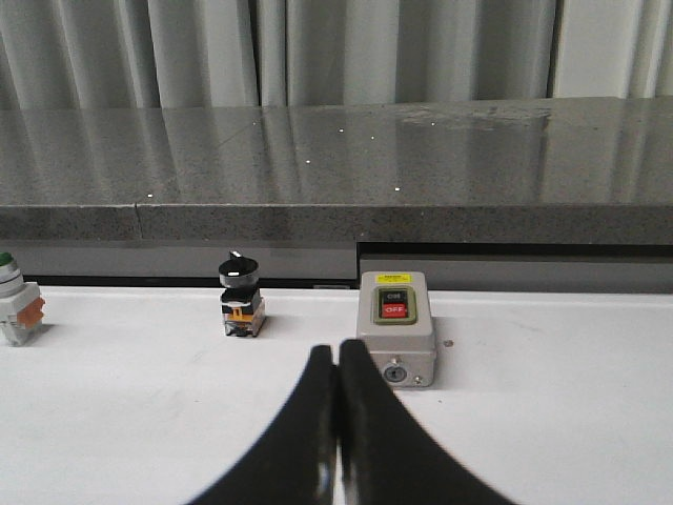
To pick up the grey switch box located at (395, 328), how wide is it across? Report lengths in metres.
About 0.056 metres.
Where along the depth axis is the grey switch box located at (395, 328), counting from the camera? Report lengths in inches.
About 15.1 inches.
